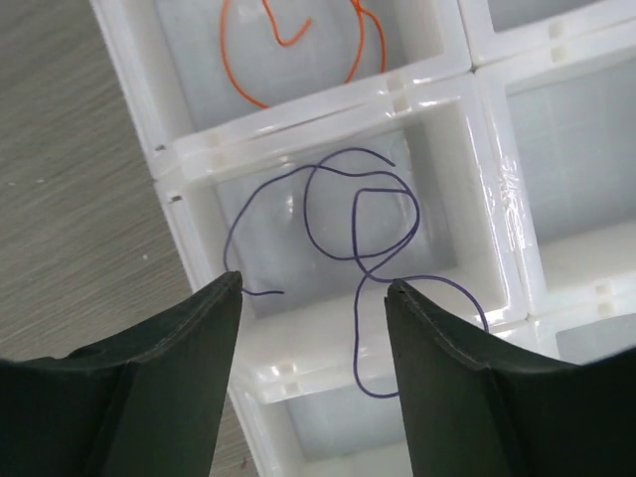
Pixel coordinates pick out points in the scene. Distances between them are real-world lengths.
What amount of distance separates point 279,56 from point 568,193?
0.674 feet

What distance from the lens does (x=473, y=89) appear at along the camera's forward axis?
171 millimetres

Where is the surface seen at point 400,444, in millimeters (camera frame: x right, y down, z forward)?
(60, 152, 284)

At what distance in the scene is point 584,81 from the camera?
23.8 cm

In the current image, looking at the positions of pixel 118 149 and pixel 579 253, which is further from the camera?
pixel 118 149

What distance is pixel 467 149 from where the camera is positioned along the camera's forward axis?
0.585 ft

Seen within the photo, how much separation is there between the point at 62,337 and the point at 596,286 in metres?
0.348

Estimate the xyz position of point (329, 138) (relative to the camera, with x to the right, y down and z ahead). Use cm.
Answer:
(0.5, -4.6, 18.2)

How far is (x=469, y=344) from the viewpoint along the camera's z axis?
0.272 feet

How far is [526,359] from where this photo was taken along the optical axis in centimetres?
7.2

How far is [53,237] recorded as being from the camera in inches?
10.97

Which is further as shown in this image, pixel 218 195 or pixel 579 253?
pixel 218 195

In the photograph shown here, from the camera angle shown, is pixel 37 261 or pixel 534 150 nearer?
pixel 534 150

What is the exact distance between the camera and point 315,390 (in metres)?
0.200

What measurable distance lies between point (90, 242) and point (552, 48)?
300mm

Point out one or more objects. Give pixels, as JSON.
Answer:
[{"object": "orange cable", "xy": [305, 27]}, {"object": "purple cable", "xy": [358, 214]}]

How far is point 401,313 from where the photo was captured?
0.121 metres
